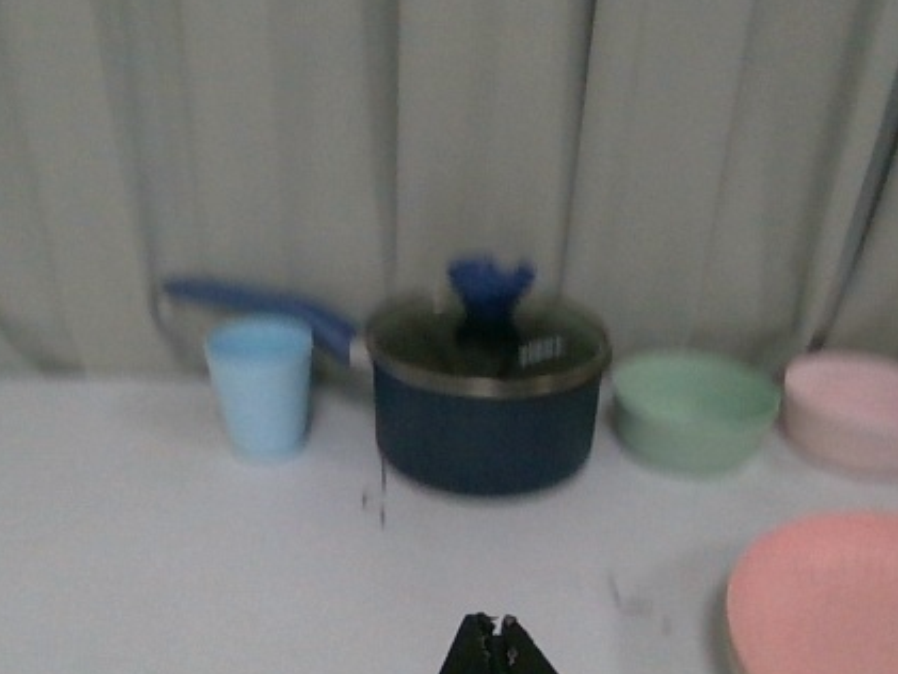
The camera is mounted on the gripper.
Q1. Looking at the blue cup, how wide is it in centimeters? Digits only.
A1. 6.5

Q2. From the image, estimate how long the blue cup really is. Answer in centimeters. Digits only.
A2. 10.6

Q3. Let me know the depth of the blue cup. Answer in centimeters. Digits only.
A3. 63.1

